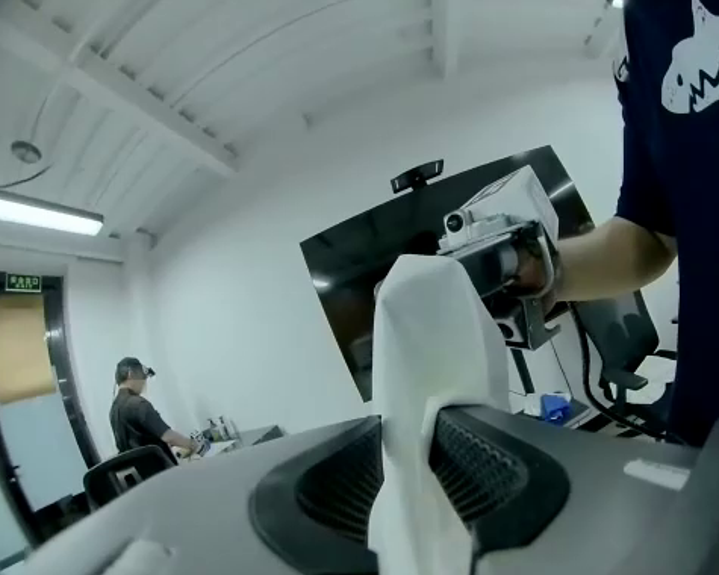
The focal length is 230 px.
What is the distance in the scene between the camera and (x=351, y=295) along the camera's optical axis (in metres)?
0.889

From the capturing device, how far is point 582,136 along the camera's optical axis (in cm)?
103.1

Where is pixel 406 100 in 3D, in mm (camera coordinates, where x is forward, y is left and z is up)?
(1418, -294, 1408)

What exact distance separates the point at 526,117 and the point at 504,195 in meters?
1.871

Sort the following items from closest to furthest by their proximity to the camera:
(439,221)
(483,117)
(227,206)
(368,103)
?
(439,221) → (483,117) → (368,103) → (227,206)

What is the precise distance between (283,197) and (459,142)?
126.4 cm

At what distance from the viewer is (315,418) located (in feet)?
4.546

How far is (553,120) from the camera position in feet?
3.623

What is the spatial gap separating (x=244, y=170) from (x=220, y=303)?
107.1 cm

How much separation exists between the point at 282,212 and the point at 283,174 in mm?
308

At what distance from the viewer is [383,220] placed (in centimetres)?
87.8

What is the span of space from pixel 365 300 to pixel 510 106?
179.0 centimetres

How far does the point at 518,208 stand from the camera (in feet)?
0.520

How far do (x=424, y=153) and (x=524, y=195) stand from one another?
146.7 centimetres

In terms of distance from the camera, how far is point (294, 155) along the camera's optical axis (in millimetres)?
1603

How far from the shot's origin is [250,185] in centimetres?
168.5

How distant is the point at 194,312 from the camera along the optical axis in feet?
5.748

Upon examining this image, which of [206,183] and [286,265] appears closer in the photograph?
[286,265]

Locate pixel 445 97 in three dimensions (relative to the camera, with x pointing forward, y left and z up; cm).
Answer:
(133.9, -57.7, 143.2)

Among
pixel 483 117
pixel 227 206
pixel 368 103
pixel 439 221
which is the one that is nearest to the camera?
pixel 439 221

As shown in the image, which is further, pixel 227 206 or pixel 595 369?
pixel 227 206

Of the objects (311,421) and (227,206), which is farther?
(227,206)

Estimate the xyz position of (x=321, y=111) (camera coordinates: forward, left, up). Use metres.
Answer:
(1.593, 0.348, 1.399)
